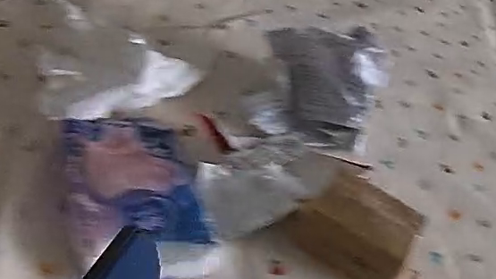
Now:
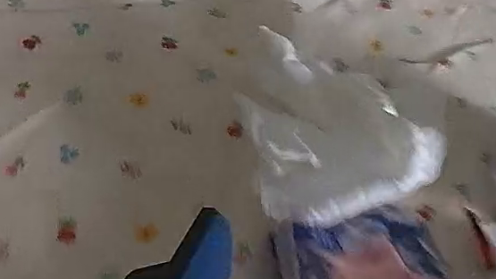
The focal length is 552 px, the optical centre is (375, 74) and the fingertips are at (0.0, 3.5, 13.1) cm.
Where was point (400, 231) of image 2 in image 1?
[151, 132]
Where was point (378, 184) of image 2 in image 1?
[118, 88]
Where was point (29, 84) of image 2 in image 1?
out of view
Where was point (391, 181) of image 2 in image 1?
[127, 85]
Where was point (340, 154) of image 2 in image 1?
[98, 73]
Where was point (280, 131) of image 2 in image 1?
[60, 62]
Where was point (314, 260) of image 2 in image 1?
[73, 144]
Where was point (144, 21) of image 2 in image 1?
out of view
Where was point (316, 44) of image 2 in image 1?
[109, 16]
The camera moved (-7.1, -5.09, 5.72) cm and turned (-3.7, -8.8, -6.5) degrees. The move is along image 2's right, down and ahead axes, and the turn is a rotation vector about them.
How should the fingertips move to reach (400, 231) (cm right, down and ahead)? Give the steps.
In image 1: (151, 132)
Lens distortion: too large to triangulate
Depth ~ 17.3 cm
Right of the camera = (x - centre x) * depth / focal length = (400 - 375) * 17.3 / 552 = 0.8 cm
Down from the camera = (y - centre y) * depth / focal length = (231 - 74) * 17.3 / 552 = 4.9 cm
From the fingertips = (right, down, depth) - fingertips = (0.8, 4.9, 17.3) - (0.0, 3.5, 13.1) = (0.8, 1.4, 4.2) cm
Is that point where the fingertips would close? no
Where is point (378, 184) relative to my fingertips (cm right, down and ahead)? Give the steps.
In image 1: (118, 88)
Lens distortion: too large to triangulate
Depth ~ 16.2 cm
Right of the camera = (x - centre x) * depth / focal length = (378 - 375) * 16.2 / 552 = 0.1 cm
Down from the camera = (y - centre y) * depth / focal length = (184 - 74) * 16.2 / 552 = 3.2 cm
From the fingertips = (right, down, depth) - fingertips = (0.1, 3.2, 16.2) - (0.0, 3.5, 13.1) = (0.1, -0.3, 3.1) cm
Is that point where the fingertips would close? no
